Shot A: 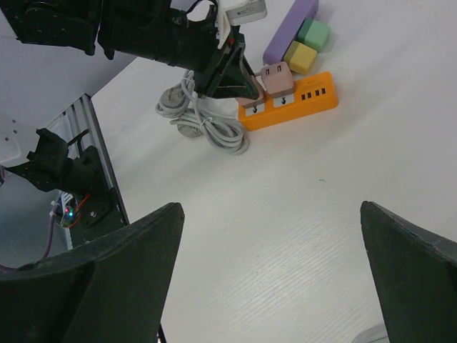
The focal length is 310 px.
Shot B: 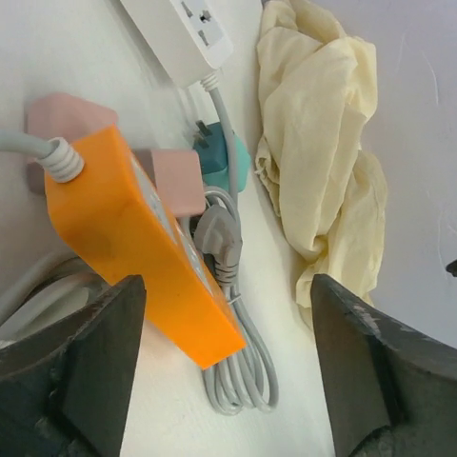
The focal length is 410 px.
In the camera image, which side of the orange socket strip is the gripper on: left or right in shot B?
right
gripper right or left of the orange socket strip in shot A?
left
